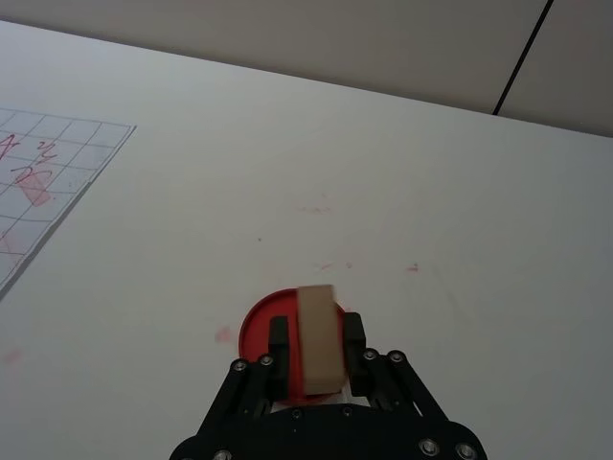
1. Compute the depth of the white table near (401,191) in camera coordinates. Measure in m. Tell me briefly.
Around 0.299 m.
2. Estimate the distance between the camera and pixel (211,243). Measure in m. Tell me briefly.
Somewhere near 0.251 m.
3. Quick one: depth of pixel (51,36) in m? Answer in a sentence.
I'd estimate 0.404 m.
4. Along the viewing direction, how far away is pixel (67,84) in m? Tell me briefly.
Maybe 0.357 m.
5. Need the closer of pixel (65,213) and pixel (412,92) to the camera. Tell me briefly.
Looks like pixel (65,213).
